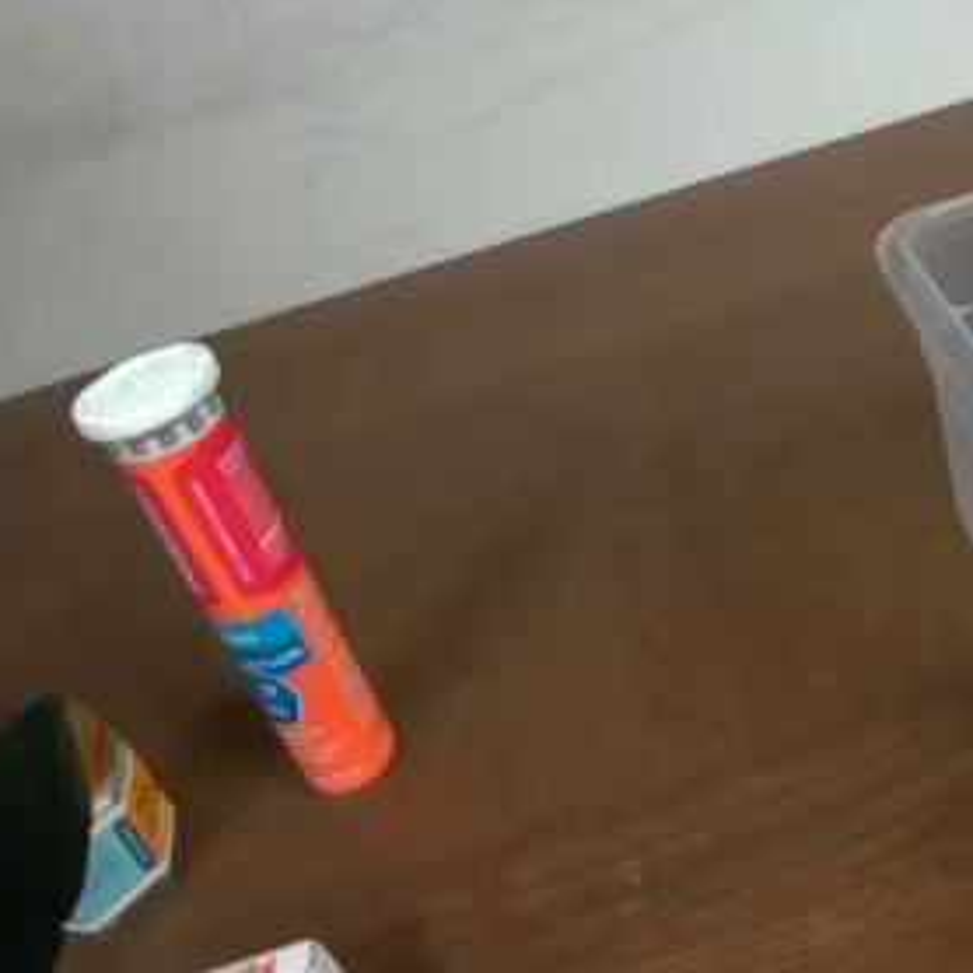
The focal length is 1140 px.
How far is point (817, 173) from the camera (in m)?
0.606
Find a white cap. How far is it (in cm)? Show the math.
Pixel: (162, 379)
Edges: (79, 426), (214, 359)
Apparent size = √((214 - 79)² + (426 - 359)²) = 151 px
Physical size ≈ 3.3 cm
Distance from the camera = focal length × physical size / apparent size = 1140 × 3.3 / 151 = 24.9 cm
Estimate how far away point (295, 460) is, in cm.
49.2
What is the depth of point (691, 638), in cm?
34.3
